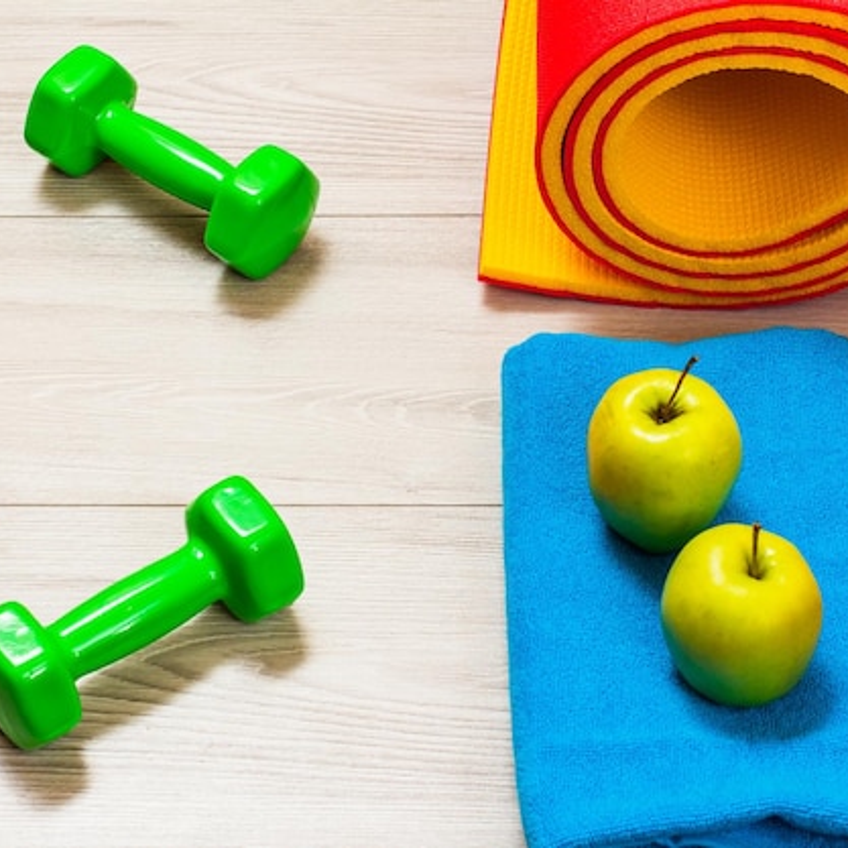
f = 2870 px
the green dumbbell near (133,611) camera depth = 1.3 meters.
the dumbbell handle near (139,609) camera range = 1.3 meters.
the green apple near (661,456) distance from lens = 1.3 meters.
